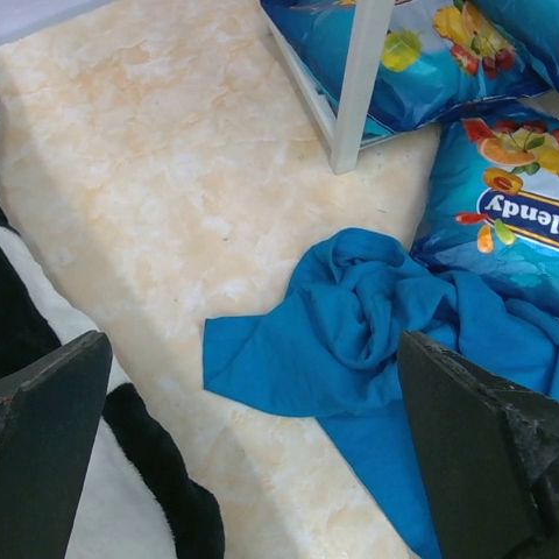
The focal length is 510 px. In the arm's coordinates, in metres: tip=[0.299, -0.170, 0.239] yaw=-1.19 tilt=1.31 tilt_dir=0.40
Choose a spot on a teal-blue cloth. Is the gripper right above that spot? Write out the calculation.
Teal-blue cloth: pixel (301, 361)
Going straight down, the gripper lands at: (271, 441)
Error right in the image ≈ 0.021 m
Error up in the image ≈ 0.049 m
Image right, in the arm's axes = (cos(yaw), sin(yaw)) = (cos(-1.19), sin(-1.19)) = (0.372, -0.928)
Image up, in the arm's axes = (-sin(yaw), cos(yaw)) = (0.928, 0.372)
Move = error right × image right + error up × image up = 0.021 × (0.372, -0.928) + 0.049 × (0.928, 0.372) = (0.053, -0.001) m
New position = tip + move = (0.299, -0.170) + (0.053, -0.001) = (0.352, -0.171) m
Length of the move = √(0.053² + (-0.001)²) = 0.053 m
Lined up (within 0.02 m)? 0.053 ≥ 0.02, so no
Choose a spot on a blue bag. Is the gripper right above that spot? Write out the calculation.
Blue bag: pixel (558, 206)
Going straight down, the gripper lands at: (271, 441)
Error right in the image ≈ 0.207 m
Error up in the image ≈ 0.152 m
Image right, in the arm's axes = (cos(yaw), sin(yaw)) = (cos(-1.19), sin(-1.19)) = (0.372, -0.928)
Image up, in the arm's axes = (-sin(yaw), cos(yaw)) = (0.928, 0.372)
Move = error right × image right + error up × image up = 0.207 × (0.372, -0.928) + 0.152 × (0.928, 0.372) = (0.218, -0.136) m
New position = tip + move = (0.299, -0.170) + (0.218, -0.136) = (0.517, -0.306) m
Length of the move = √(0.218² + (-0.136)²) = 0.257 m
Lined up (within 0.02 m)? 0.257 ≥ 0.02, so no
